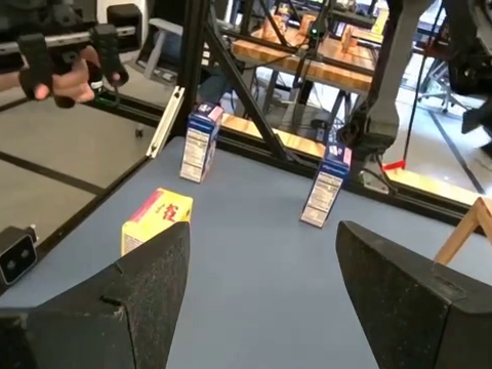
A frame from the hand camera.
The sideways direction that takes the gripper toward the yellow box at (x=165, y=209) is left.
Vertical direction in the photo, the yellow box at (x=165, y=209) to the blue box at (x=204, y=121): up.
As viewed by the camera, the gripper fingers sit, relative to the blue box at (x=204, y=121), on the right.
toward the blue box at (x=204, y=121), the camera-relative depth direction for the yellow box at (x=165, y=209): farther
